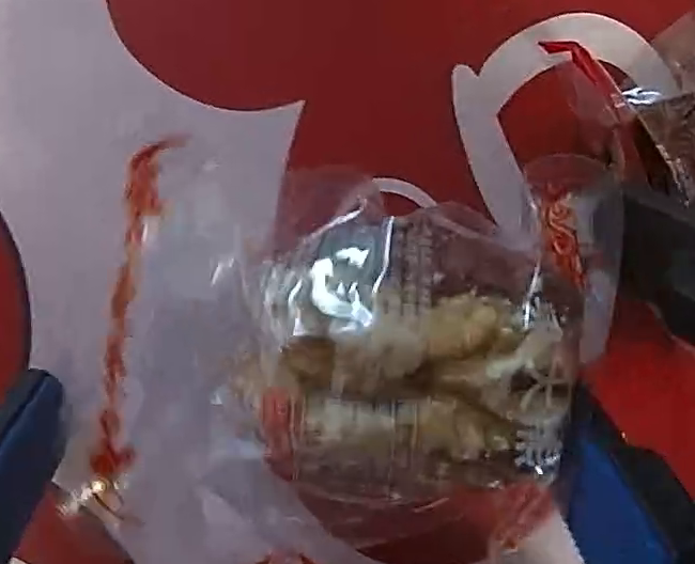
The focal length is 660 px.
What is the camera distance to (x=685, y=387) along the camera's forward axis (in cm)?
13.3

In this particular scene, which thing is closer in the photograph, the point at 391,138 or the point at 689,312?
the point at 689,312

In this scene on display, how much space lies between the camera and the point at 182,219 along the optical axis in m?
0.12

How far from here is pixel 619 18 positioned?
0.13 m

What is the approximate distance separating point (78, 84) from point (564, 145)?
9.9 centimetres

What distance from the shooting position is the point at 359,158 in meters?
0.12

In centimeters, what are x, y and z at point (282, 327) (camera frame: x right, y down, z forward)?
(-0.9, 0.7, 9.6)

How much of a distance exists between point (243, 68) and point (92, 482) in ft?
0.28

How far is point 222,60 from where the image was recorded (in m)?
0.12

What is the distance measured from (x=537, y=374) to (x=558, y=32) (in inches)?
3.00

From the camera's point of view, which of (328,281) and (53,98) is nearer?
(328,281)

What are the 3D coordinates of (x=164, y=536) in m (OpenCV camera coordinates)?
(-0.035, 0.051, 0.118)

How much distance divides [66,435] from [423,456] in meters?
0.07

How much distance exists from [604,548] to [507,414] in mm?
27

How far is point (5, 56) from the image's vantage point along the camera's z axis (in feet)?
0.38

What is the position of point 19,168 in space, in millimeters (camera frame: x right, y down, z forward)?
(-64, -21, 115)

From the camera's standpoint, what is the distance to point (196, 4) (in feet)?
0.39

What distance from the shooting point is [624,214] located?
10.5cm

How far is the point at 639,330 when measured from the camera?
0.13m

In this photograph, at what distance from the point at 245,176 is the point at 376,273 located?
0.128 feet

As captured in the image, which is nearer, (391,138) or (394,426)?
(394,426)
